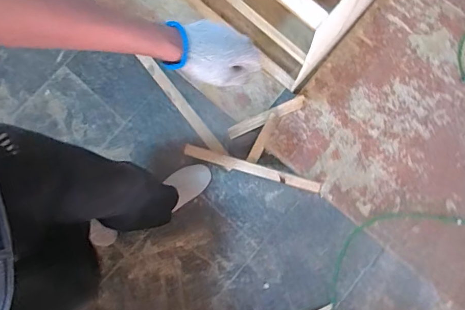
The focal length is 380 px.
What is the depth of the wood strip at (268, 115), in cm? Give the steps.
Opposite edges: (228, 134), (305, 99)
Real span ≈ 27.6 cm
Span in pixels = √((305 − 228)² + (134 − 99)²) = 85 px
Distance from the camera = focal length × real span ÷ span in pixels = 380 × 27.6 ÷ 85 = 123.4 cm
